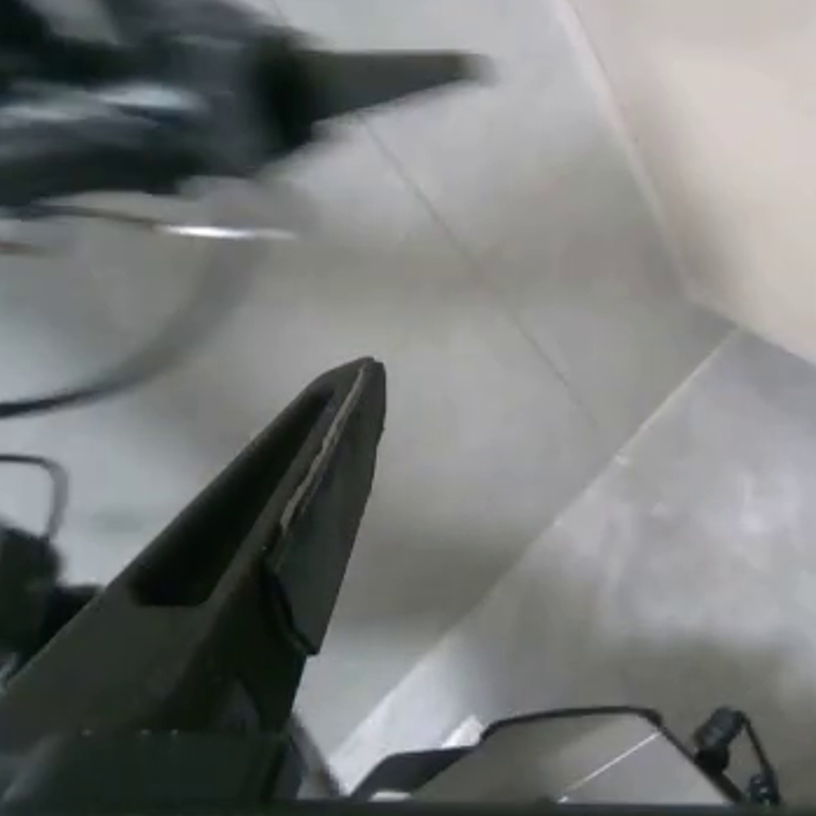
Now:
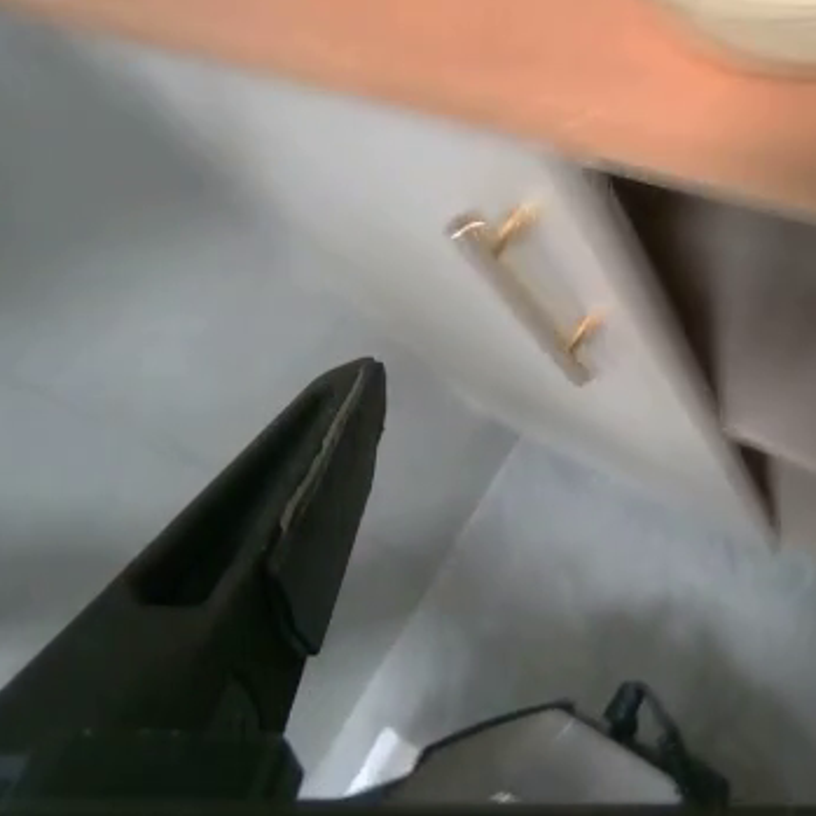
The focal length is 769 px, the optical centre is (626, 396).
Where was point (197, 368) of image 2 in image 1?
[486, 145]
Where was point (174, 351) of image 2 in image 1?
[472, 120]
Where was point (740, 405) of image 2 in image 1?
out of view
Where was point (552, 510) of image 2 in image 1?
[749, 413]
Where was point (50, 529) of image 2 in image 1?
[336, 254]
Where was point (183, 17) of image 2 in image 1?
out of view
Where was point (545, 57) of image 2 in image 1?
out of view
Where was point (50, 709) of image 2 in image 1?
on the gripper
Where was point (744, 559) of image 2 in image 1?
out of view
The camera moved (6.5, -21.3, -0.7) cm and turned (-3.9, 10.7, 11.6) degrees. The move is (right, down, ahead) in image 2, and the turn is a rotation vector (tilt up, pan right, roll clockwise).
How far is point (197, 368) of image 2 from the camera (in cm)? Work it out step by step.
Same point in image 1: (486, 145)
Lens distortion: small
Corrected for the turn = (486, 145) rotated by (3.9, -10.7, -11.6) degrees = (267, 120)
Shift in y = 120 - 368 = -248 px
Pixels from centre = 120 - 396 = -276 px
Depth = (focal length * move down - pixels from centre * move ahead) / shift = (769 * (-21.3) - (-276) * (-0.7)) / (-248) = (-16379.7 - 193.2) / (-248) = -16572.9 / (-248) = 66.8 cm
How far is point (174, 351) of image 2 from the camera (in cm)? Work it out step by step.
Same point in image 1: (472, 120)
Lens distortion: small
Corrected for the turn = (472, 120) rotated by (3.9, -10.7, -11.6) degrees = (245, 95)
Shift in y = 95 - 351 = -256 px
Pixels from centre = 95 - 396 = -301 px
Depth = (focal length * move down - pixels from centre * move ahead) / shift = (769 * (-21.3) - (-301) * (-0.7)) / (-256) = (-16379.7 - 210.7) / (-256) = -16590.4 / (-256) = 64.8 cm
